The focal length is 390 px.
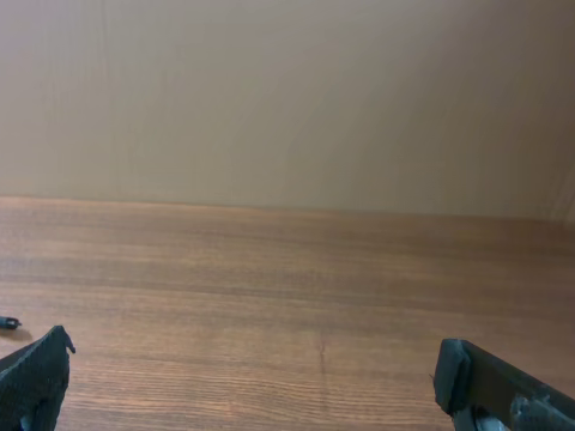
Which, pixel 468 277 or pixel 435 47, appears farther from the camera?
pixel 435 47

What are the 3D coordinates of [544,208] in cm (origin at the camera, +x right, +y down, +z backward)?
(41.8, -1.1, -66.2)

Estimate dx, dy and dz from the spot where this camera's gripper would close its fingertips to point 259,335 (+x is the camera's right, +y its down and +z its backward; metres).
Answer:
(-0.020, 0.079, -0.270)

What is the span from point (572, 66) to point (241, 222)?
1.681ft

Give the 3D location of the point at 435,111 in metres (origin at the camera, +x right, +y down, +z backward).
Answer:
(0.215, -0.151, -0.583)

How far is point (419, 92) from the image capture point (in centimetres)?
57.0

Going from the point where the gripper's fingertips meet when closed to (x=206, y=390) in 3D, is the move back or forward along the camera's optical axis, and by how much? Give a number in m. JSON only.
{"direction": "forward", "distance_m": 0.209}

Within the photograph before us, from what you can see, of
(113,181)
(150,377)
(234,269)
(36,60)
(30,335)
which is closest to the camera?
(150,377)

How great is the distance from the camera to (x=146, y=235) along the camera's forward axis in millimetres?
516

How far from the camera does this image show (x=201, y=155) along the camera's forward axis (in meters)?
0.59

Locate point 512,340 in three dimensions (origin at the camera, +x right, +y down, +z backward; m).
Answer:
(0.217, 0.122, -0.392)

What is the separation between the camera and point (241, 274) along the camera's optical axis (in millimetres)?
453

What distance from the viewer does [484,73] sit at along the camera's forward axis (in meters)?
0.56

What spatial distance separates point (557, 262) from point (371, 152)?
0.942 feet

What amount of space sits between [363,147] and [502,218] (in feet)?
0.88

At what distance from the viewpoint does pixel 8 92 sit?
53.0 cm

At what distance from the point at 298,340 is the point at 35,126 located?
0.50 meters

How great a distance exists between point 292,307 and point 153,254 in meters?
0.19

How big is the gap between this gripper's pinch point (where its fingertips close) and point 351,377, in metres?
0.26

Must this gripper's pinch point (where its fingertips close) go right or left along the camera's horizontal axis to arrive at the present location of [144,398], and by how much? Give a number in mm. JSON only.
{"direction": "left", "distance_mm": 103}

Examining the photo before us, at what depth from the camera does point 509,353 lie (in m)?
0.37

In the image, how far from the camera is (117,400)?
0.29 meters

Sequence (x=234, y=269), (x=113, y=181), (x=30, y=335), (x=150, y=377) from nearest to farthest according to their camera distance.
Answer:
(x=150, y=377) → (x=30, y=335) → (x=234, y=269) → (x=113, y=181)

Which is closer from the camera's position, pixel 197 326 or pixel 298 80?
pixel 197 326

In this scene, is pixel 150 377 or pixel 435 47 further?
pixel 435 47

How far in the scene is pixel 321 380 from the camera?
325 millimetres

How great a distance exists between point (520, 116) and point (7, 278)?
711 millimetres
